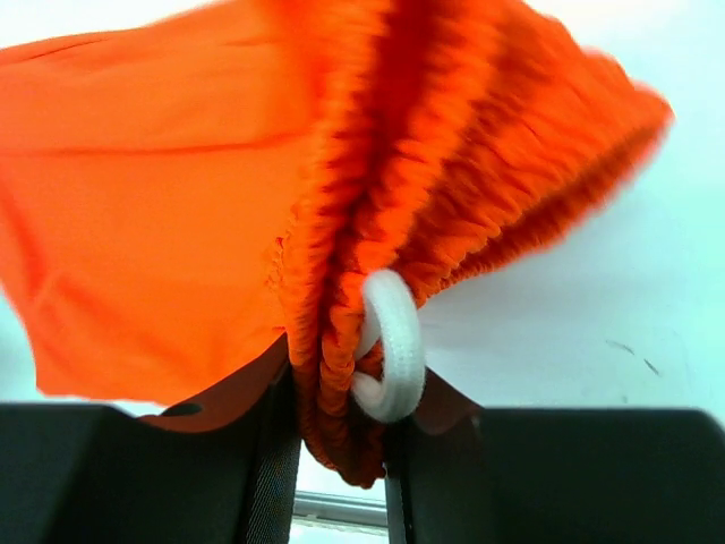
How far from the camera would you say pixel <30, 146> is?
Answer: 31.1 centimeters.
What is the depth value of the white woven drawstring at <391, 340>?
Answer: 7.9 centimeters.
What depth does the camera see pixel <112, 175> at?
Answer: 30.4 centimeters.
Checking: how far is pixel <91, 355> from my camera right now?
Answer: 37.2 centimeters.
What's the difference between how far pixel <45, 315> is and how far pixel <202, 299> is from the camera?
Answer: 5.2 centimeters.
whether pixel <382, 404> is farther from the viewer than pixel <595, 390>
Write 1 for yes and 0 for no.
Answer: 0
